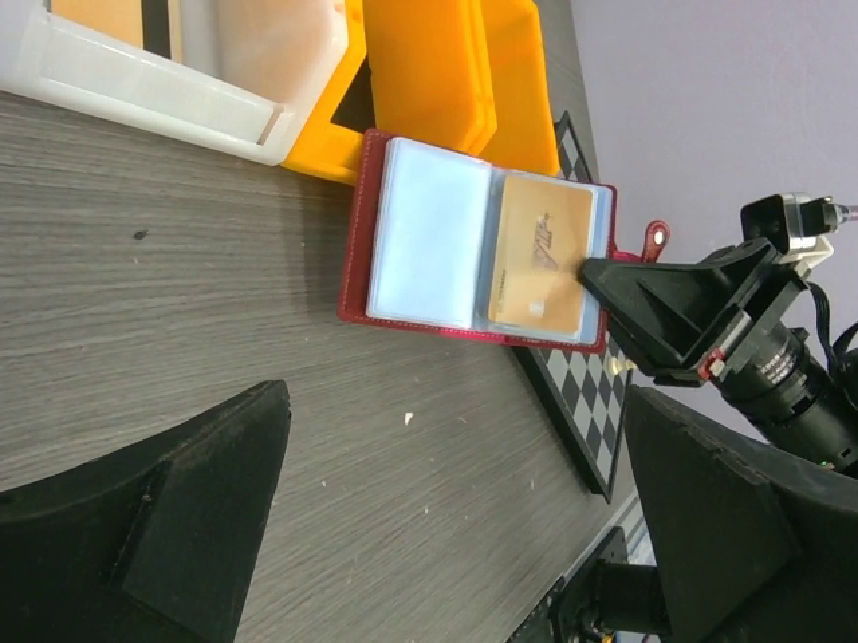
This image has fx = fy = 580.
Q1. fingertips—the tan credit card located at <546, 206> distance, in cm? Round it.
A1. About 21 centimeters straight-line.

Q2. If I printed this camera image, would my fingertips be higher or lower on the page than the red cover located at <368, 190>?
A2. In the camera image, the fingertips appear lower than the red cover located at <368, 190>.

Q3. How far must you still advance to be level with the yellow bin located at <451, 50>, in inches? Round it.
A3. Still 11 inches.

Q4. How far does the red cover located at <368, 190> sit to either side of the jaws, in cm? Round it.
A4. For the red cover located at <368, 190>: 5 centimeters to the left.

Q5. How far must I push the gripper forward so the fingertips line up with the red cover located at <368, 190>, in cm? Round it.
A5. About 17 centimeters, forward only.

